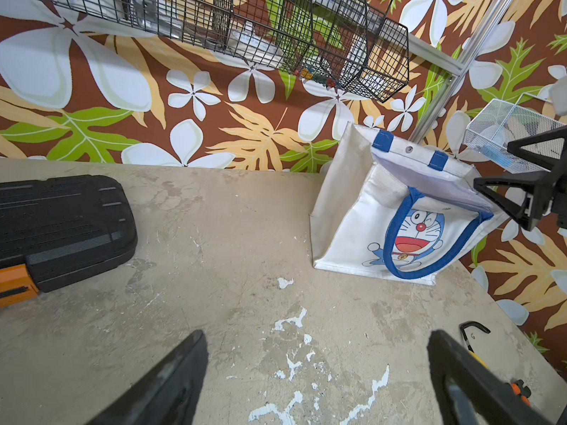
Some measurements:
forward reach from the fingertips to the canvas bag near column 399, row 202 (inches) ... 11
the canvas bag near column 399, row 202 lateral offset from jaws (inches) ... 5 right
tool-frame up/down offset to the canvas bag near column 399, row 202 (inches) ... 3 down
